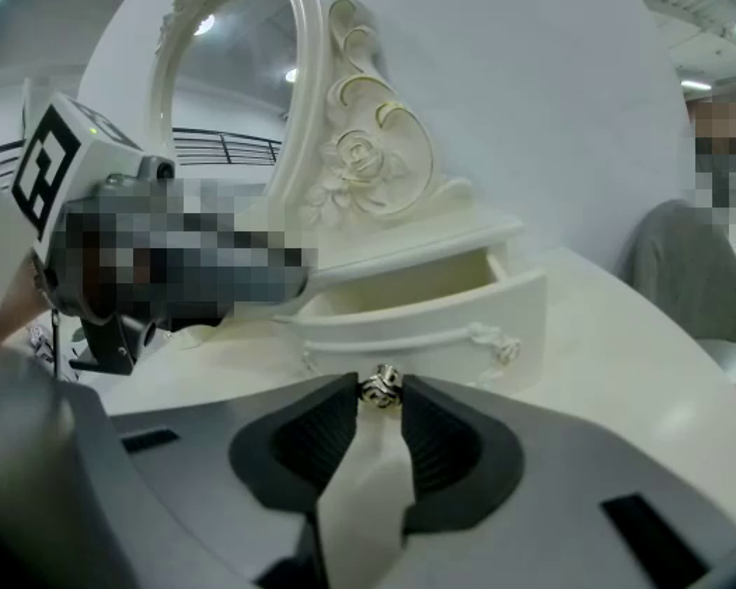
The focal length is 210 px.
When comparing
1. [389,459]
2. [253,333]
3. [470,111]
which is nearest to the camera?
[389,459]

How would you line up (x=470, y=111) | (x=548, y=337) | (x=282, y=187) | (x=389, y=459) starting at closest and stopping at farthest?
(x=389, y=459)
(x=548, y=337)
(x=470, y=111)
(x=282, y=187)

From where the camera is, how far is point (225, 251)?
90 mm

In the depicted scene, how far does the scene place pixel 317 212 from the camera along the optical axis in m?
0.286

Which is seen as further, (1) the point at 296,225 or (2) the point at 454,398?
(1) the point at 296,225

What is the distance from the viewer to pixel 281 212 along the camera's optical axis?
0.954 ft

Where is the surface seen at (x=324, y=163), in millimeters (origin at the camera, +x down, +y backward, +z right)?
(-173, -248, -61)

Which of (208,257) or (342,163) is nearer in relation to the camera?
(208,257)

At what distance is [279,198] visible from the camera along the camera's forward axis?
0.277 meters

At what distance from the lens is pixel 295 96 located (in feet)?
0.655

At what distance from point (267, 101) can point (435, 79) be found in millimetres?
5074

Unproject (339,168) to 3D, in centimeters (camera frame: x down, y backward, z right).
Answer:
(-16.0, -24.3, -3.8)

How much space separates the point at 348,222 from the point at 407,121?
5.85 inches

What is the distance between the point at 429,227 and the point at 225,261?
160mm

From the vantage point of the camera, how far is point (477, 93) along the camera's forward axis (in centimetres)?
17.4

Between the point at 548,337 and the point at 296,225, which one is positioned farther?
the point at 296,225

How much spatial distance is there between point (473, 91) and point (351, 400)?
1.130 ft

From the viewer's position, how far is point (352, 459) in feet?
0.385

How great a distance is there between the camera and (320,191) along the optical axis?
0.268 metres

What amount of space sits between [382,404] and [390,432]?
3.4 centimetres

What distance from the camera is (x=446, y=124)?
0.674ft

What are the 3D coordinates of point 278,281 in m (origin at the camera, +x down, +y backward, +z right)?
(-0.006, -0.108, -0.047)

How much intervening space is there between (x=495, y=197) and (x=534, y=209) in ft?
0.193
